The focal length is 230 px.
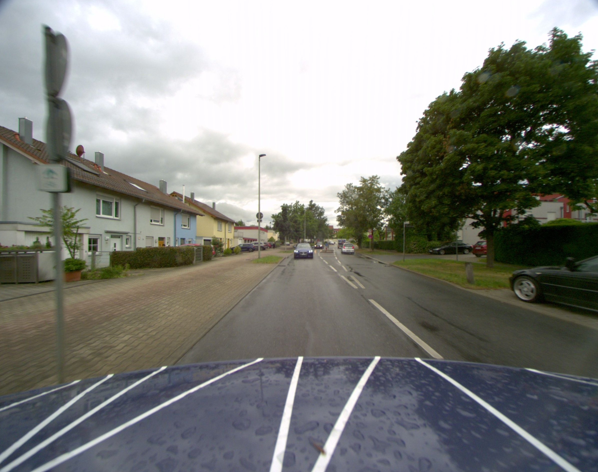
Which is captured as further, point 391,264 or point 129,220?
point 129,220

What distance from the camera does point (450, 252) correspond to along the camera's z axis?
26451 millimetres

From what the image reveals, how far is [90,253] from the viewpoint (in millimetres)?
12950

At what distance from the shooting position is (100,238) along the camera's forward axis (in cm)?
1486

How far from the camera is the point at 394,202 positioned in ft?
101

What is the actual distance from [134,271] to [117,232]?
5310 mm

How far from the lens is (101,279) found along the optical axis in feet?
29.9

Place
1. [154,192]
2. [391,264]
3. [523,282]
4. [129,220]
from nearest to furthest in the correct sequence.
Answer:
[523,282] → [391,264] → [129,220] → [154,192]

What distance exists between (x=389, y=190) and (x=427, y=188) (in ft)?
73.1

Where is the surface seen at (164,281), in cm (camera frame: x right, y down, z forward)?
(-534, 181, 908)

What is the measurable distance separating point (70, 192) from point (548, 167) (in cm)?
2293

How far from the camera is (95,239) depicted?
14509mm

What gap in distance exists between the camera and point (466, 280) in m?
8.21

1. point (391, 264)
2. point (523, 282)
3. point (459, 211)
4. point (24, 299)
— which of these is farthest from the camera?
point (391, 264)

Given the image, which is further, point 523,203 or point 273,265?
point 273,265

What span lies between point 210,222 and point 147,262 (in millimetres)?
21605

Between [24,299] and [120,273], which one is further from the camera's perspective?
[120,273]

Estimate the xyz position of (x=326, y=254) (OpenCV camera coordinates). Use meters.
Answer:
(3.11, 2.14, 25.49)

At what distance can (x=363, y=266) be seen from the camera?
46.7 feet

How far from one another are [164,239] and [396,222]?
86.0 feet

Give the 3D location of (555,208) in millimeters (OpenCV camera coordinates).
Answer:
(38518, -4042, 33825)

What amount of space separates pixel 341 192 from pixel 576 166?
3294 centimetres

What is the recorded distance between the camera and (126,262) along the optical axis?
1278 centimetres
